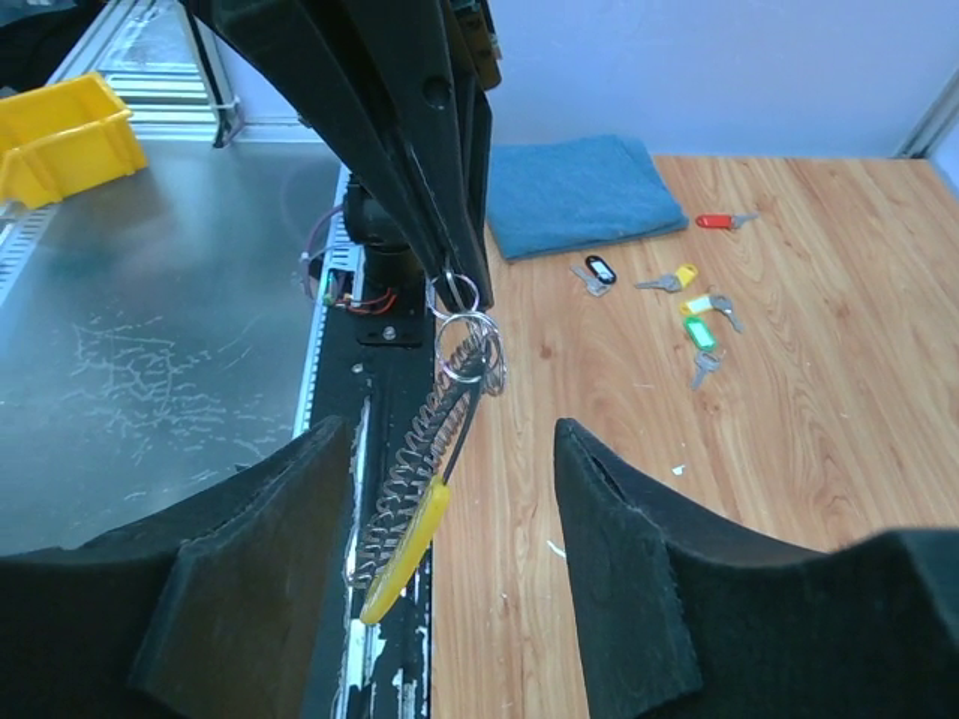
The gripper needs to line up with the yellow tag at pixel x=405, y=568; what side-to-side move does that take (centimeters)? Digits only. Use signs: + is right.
-1.6
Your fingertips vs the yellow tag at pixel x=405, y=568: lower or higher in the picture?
higher
